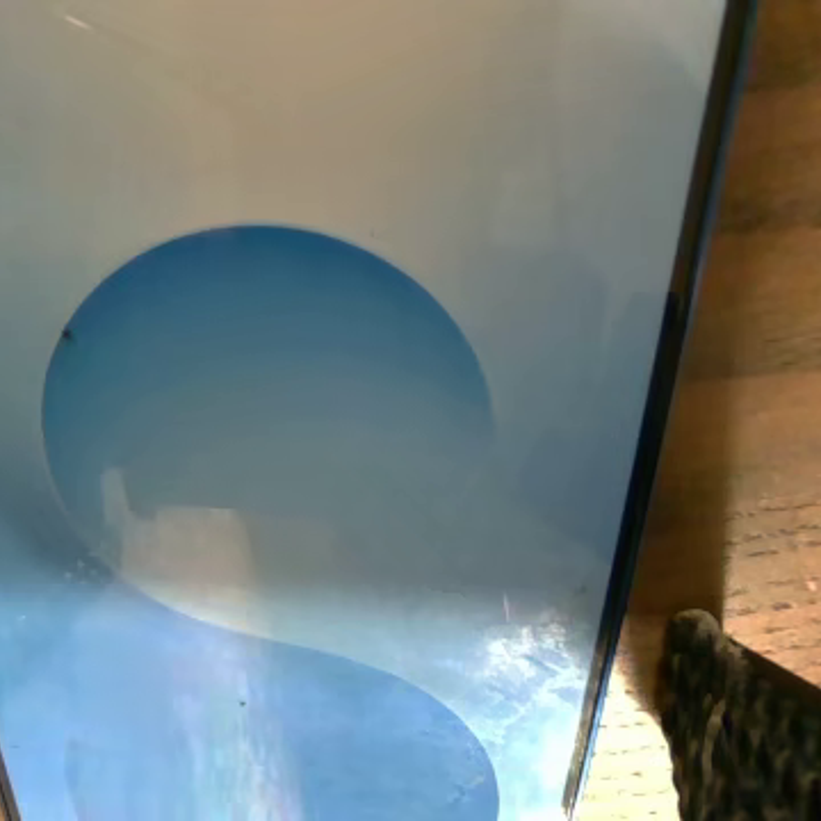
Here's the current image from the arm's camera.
Input: In the wrist camera image, what side-to-side and up-down translation aligns the tool tip with the phone @ [270, 242]? Roughly is fine.
Output: left by 0 centimetres, then up by 6 centimetres
